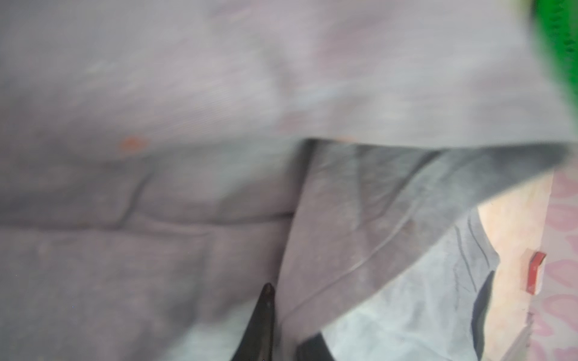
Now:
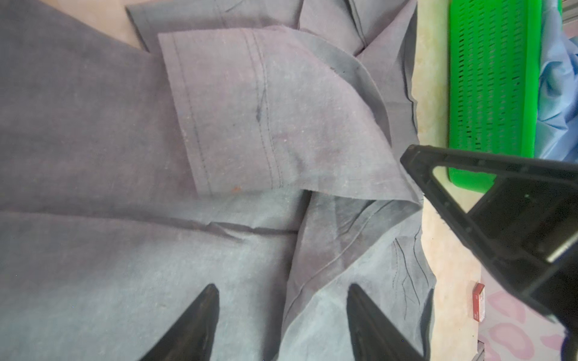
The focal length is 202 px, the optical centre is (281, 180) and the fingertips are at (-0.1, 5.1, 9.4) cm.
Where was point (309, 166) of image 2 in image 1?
[308, 75]
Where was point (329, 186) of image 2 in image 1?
[352, 121]
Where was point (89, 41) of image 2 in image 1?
out of view
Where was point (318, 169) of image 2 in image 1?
[329, 80]
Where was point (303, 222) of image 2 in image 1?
[299, 198]
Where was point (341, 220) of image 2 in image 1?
[369, 193]
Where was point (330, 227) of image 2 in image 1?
[345, 207]
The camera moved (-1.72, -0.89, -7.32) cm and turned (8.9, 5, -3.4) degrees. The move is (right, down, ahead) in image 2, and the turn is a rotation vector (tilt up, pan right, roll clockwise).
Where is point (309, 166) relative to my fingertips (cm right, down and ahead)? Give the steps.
In image 1: (308, 75)
Lens distortion: small
Without the rotation = (308, 75) rotated by (-8.9, -5, 3.4) degrees = (294, 114)
Shift in y = 114 - 166 = -52 px
Pixels from centre = 114 - 180 = -66 px
Depth = (focal length × move down - pixels from centre × move ahead) / shift = (202 × (-0.89) - (-66) × (-7.32)) / (-52) = (-179.78 - 483.12) / (-52) = -662.9 / (-52) = 12.7 cm
Right of the camera = (x - centre x) × depth / focal length = (309 - 281) × 12.7 / 202 = 1.8 cm
Down from the camera = (y - centre y) × depth / focal length = (166 - 180) × 12.7 / 202 = -0.9 cm
From the fingertips = (right, down, depth) - fingertips = (1.8, -0.9, 12.7) - (-0.1, 5.1, 9.4) = (1.9, -6.0, 3.3) cm
Between the fingers? no
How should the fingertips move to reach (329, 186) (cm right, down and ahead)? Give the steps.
In image 1: (352, 121)
Lens distortion: small, but non-square pixels can throw off triangulation
Estimated depth ≈ 13.5 cm
Right of the camera = (x - centre x) × depth / focal length = (329 - 281) × 13.5 / 202 = 3.2 cm
Down from the camera = (y - centre y) × depth / focal length = (186 - 180) × 13.5 / 202 = 0.4 cm
From the fingertips = (right, down, depth) - fingertips = (3.2, 0.4, 13.5) - (-0.1, 5.1, 9.4) = (3.3, -4.7, 4.1) cm
Between the fingers? no
